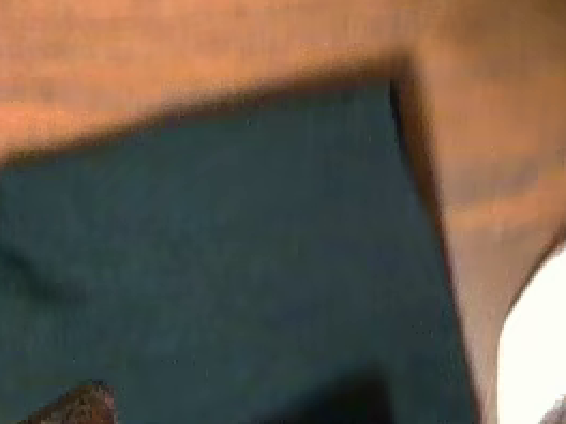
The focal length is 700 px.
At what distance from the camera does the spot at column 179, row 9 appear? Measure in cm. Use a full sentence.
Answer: The range from the camera to the spot at column 179, row 9 is 22.2cm.
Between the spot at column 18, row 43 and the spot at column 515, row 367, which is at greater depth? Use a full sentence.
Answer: As for the spot at column 18, row 43 and the spot at column 515, row 367, the farther away is the spot at column 18, row 43.
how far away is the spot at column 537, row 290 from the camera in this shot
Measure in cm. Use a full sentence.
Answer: Relative to the camera, the spot at column 537, row 290 sits at a depth of 19.8cm.
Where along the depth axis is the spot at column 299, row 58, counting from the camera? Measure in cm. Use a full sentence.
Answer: Measured from the camera, the spot at column 299, row 58 is 21.4cm away.
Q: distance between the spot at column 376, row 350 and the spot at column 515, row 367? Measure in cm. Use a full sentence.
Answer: The straight-line distance between the spot at column 376, row 350 and the spot at column 515, row 367 is 4.3cm.
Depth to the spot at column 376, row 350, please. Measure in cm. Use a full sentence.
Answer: Measured from the camera, the spot at column 376, row 350 is 21.9cm away.
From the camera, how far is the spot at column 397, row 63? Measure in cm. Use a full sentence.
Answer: From the viewpoint of this photo, the spot at column 397, row 63 is 20.6cm away.
